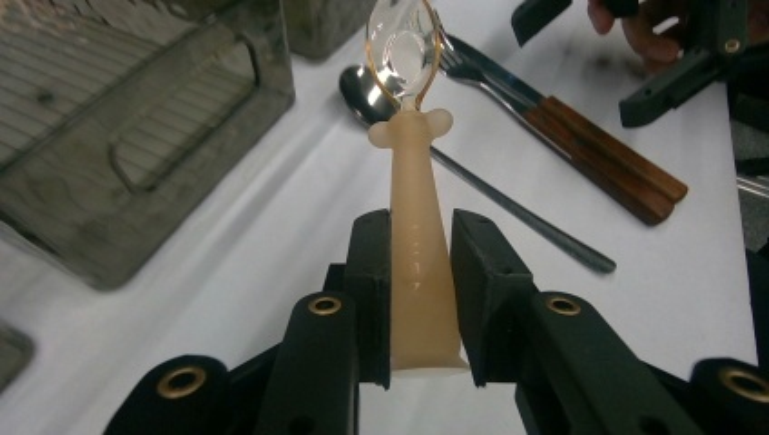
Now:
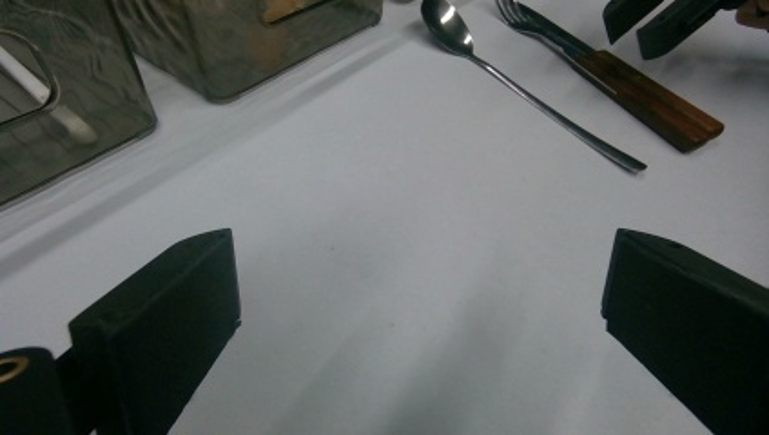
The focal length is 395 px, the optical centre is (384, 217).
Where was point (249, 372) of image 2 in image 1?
out of view
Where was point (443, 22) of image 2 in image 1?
[371, 103]
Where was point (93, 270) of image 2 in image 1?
out of view
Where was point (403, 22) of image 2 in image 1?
[322, 96]
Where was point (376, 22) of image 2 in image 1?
[290, 104]
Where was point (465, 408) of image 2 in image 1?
out of view
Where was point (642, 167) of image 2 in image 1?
[612, 267]
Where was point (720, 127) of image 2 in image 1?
[684, 190]
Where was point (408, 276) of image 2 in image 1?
out of view
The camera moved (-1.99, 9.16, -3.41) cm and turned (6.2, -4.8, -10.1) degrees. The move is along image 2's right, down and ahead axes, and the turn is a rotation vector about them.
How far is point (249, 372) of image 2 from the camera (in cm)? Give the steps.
Same point in image 1: out of view, so can't triangulate
Depth by eye ~ 12.9 cm
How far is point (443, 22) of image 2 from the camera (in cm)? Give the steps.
Same point in image 1: (371, 103)
Lens distortion: small
Corrected for the turn = (371, 103) rotated by (-6.2, 4.8, 10.1) degrees = (420, 150)
Parallax in y = 150 - 22 = 128 px
Pixels from centre = 150 - 217 = -67 px
Depth = (focal length * move down - pixels from centre * move ahead) / parallax = (395 * 9.16 - (-67) * (-3.41)) / 128 = (3618.2 - 228.47) / 128 = 3389.73 / 128 = 26.5 cm
